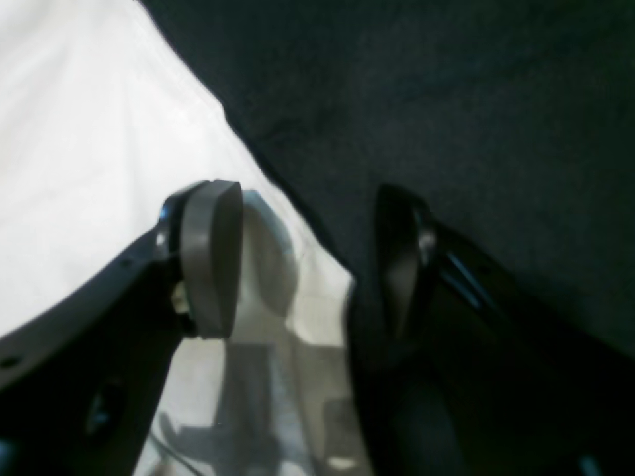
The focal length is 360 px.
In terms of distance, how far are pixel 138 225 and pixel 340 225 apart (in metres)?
0.090

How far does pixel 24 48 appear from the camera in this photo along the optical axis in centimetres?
17.6

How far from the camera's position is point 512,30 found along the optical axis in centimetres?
12.8

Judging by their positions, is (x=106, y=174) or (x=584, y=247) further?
(x=106, y=174)

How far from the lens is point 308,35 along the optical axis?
0.474 ft

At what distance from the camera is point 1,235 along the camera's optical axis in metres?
0.175

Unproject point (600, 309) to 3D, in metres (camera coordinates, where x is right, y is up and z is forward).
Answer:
(0.090, -0.023, 0.119)

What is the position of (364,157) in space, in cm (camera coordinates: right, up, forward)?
(1.8, 3.0, 13.8)

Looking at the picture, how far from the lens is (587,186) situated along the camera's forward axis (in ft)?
0.397

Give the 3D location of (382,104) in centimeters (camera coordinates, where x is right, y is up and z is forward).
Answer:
(2.4, 5.0, 13.7)

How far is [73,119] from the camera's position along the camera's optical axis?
0.551ft

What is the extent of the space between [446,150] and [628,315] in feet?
0.255

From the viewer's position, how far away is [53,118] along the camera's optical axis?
171 mm

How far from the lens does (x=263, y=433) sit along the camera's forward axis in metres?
0.141

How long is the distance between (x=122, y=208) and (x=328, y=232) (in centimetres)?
9.5

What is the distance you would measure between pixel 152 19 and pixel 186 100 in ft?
0.142

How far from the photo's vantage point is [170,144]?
6.14 inches

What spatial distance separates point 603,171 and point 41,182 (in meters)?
0.233

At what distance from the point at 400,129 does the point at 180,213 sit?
0.285 ft
